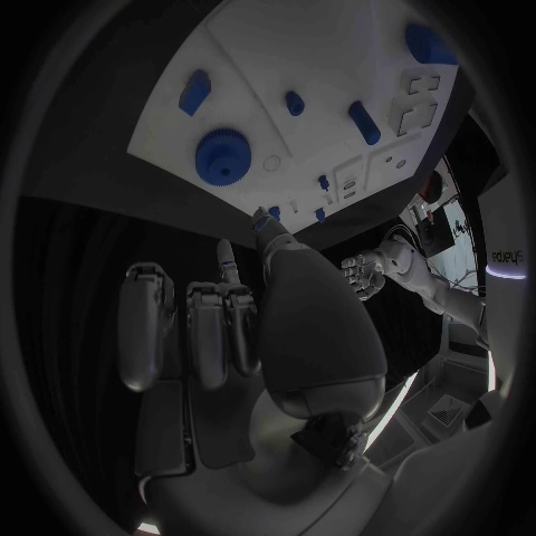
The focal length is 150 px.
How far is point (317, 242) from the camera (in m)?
0.561
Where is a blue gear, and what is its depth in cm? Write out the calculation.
Position in the image: (223, 155)
Edge pixels: (223, 128), (223, 185)
Apparent size = 185 − 128 = 57 px
True size ≈ 5.0 cm
Depth = focal length × true size / apparent size = 150 × 5.0 / 57 = 13.2 cm
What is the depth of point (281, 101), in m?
0.095
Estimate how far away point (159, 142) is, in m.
0.100
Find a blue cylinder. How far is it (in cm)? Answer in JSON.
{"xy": [363, 122], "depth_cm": 9.6}
